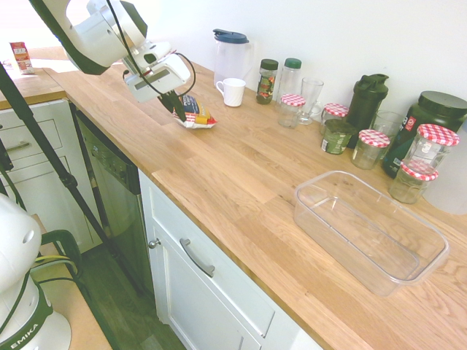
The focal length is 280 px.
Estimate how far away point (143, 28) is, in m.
0.611
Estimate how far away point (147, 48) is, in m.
0.701
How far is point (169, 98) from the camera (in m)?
0.782
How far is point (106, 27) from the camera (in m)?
0.577
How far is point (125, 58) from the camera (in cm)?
69.9
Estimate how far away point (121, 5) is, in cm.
57.8
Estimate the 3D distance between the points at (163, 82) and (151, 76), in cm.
3.8
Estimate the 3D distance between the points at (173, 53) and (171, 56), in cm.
1.5
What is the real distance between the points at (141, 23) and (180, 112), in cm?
25.4
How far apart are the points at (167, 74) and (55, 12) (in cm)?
28.5
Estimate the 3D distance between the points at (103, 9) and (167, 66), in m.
0.170
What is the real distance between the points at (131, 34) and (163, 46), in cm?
10.5
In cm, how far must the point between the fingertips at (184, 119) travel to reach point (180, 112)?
3.0
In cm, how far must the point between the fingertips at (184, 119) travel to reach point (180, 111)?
3.2
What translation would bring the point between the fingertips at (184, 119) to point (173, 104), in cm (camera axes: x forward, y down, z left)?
-4.1, -3.3, 2.4
